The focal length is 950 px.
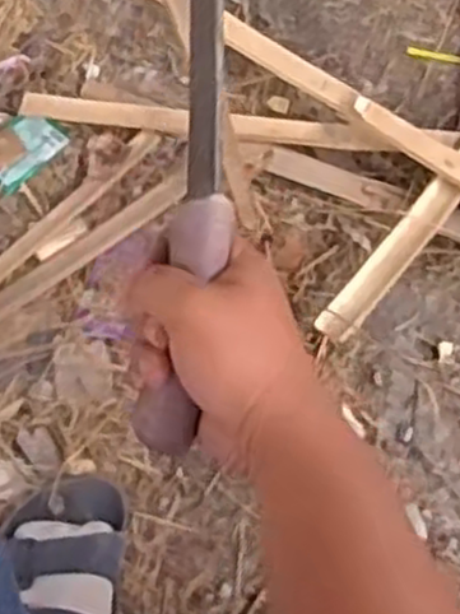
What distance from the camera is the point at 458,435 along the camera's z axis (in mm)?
876

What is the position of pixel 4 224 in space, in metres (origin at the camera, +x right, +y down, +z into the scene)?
(-0.224, -0.082, 0.933)

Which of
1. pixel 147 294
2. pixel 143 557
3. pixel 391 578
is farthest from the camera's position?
pixel 143 557

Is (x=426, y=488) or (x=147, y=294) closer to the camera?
(x=147, y=294)

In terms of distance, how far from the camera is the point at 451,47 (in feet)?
3.31

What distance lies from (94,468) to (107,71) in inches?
16.60

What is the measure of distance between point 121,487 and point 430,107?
497 millimetres

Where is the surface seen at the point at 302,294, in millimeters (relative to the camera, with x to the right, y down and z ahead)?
(70, -13, 928)

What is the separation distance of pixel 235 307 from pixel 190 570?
18.20 inches

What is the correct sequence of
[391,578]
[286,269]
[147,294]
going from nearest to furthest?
[391,578], [147,294], [286,269]

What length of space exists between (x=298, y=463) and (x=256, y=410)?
40mm

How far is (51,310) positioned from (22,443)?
0.13m

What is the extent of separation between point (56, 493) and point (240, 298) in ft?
1.45

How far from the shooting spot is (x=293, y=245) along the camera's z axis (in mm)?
945

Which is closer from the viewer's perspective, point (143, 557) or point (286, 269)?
point (143, 557)

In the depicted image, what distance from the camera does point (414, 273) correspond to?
3.090ft

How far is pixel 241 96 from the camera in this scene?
99.2cm

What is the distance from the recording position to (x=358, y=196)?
930mm

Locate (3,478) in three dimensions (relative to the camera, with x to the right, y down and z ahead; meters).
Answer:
(-0.198, 0.148, 0.844)

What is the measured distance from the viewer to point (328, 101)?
95.4 centimetres

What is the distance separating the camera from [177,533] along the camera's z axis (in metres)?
0.86

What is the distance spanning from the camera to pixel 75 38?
1.00 metres

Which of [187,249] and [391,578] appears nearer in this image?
[391,578]
